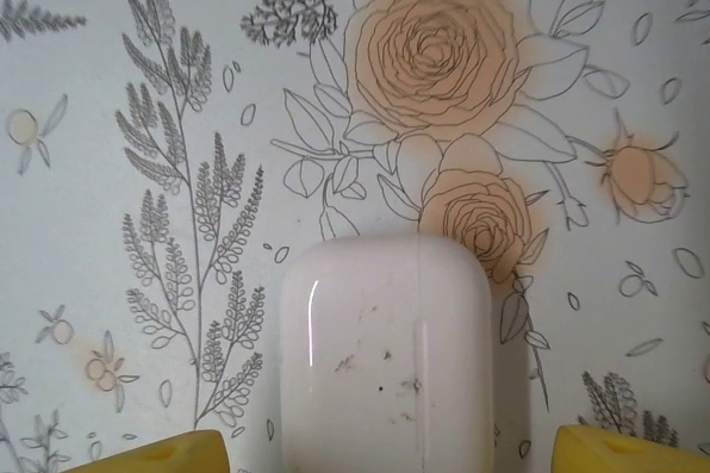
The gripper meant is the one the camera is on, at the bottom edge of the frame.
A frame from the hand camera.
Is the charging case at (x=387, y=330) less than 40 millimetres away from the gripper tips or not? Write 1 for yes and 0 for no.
1
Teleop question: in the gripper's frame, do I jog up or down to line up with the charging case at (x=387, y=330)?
up
